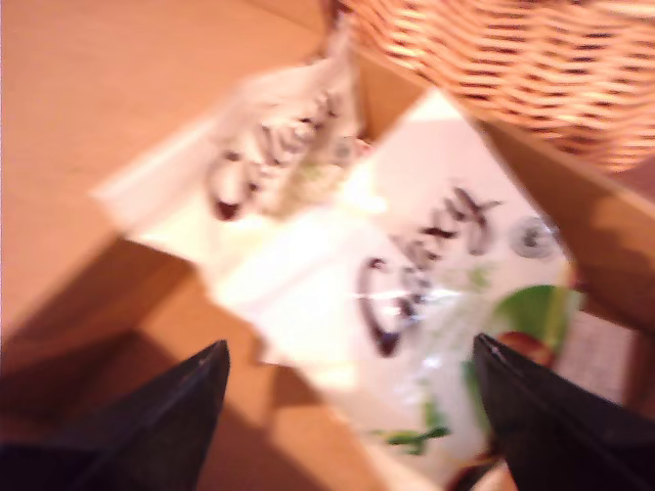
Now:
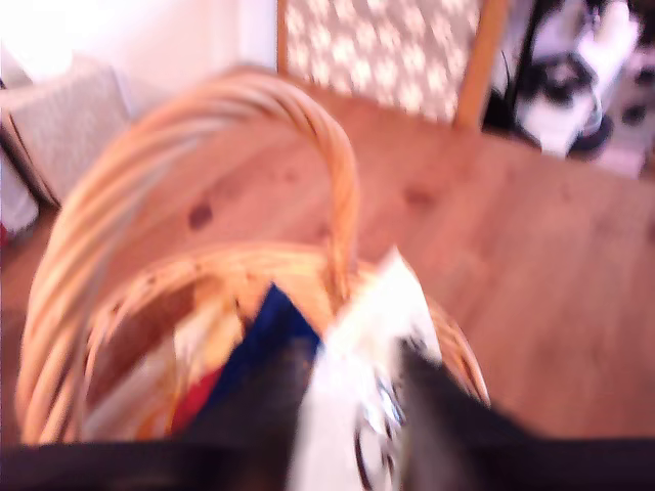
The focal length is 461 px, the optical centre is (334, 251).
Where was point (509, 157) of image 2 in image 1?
out of view
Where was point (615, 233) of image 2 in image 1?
out of view
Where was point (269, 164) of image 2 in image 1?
out of view
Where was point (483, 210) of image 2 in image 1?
out of view
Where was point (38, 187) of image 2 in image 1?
out of view
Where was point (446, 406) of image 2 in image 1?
on the gripper
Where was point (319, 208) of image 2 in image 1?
out of view
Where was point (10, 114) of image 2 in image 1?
out of view
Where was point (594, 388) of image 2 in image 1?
out of view
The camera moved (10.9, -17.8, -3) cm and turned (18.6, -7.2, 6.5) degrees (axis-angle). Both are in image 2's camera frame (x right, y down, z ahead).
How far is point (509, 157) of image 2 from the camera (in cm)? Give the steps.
Same point in image 1: out of view, so can't triangulate
Estimated depth ≈ 51.3 cm
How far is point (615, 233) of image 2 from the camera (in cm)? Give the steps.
Same point in image 1: out of view, so can't triangulate
Estimated depth ≈ 43.3 cm
